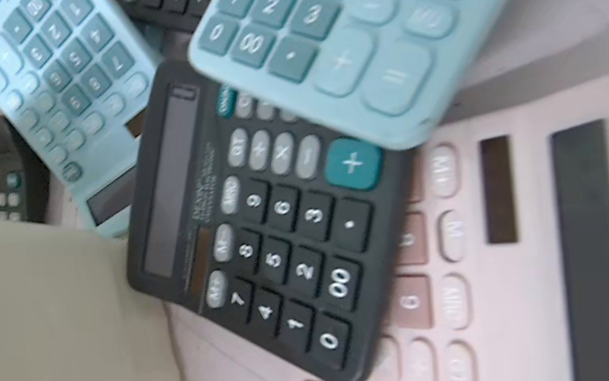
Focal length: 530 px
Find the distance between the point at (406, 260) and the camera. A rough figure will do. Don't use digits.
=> Twenty-two centimetres
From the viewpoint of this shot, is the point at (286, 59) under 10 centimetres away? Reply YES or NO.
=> NO
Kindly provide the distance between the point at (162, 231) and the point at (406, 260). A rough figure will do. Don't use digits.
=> Thirteen centimetres
